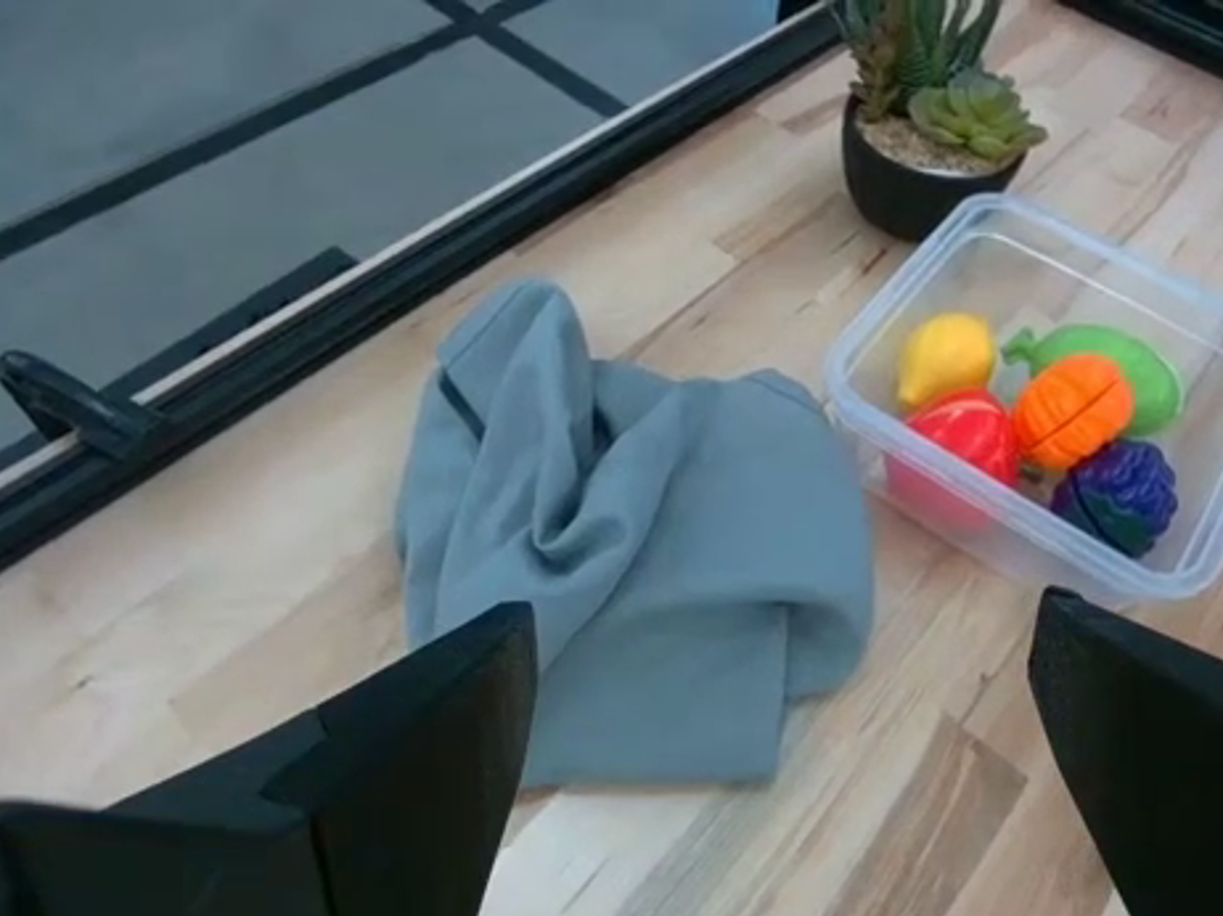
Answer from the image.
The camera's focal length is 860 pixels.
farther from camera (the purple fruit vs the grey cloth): The purple fruit.
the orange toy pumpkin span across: 2.1 inches.
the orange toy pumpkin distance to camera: 14.3 inches.
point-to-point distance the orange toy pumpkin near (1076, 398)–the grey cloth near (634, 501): 7.7 inches.
